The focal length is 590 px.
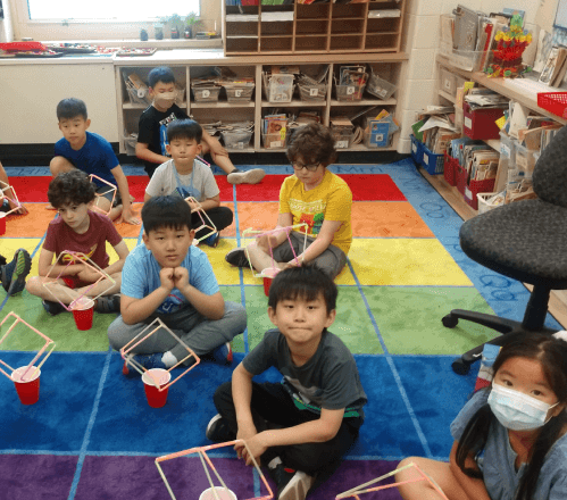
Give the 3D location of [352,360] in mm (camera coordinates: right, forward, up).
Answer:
(201, 1720, -322)

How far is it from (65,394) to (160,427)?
407 mm

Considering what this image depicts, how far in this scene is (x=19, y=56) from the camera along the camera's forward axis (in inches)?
174

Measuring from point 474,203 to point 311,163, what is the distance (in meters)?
1.57

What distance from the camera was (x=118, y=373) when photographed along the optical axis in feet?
7.45

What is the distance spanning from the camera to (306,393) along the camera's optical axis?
1.82 metres

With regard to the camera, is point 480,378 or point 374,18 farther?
point 374,18

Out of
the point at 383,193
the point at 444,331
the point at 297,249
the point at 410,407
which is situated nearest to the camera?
the point at 410,407

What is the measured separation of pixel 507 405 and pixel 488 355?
0.94m

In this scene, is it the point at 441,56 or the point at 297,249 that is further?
the point at 441,56

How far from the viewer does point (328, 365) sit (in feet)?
5.58

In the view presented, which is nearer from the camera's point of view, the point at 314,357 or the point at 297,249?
the point at 314,357

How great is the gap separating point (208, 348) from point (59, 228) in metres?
0.95

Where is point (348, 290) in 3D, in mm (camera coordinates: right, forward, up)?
(320, 2928, -199)

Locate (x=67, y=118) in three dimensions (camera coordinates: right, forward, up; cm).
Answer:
(-128, 354, 78)

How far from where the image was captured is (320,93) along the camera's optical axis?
4745mm

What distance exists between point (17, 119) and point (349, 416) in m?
3.76

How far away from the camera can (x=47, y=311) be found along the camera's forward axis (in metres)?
2.70

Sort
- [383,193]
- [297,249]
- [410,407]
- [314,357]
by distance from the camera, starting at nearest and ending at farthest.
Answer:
[314,357]
[410,407]
[297,249]
[383,193]

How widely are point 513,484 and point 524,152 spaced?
7.21 feet

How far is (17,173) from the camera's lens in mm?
4467

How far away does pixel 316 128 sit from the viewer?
2782 mm

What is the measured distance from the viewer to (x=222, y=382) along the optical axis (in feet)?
7.36
